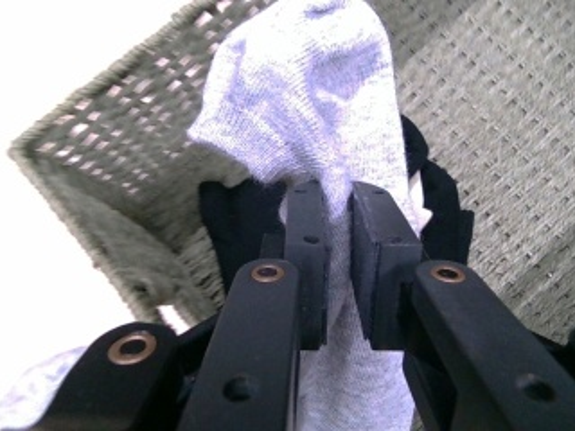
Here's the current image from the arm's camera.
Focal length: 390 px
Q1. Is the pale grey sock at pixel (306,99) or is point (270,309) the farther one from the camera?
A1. the pale grey sock at pixel (306,99)

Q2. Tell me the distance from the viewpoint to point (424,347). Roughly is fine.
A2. 7cm

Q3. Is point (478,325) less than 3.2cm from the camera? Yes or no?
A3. no

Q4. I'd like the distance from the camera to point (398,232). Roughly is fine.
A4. 8cm

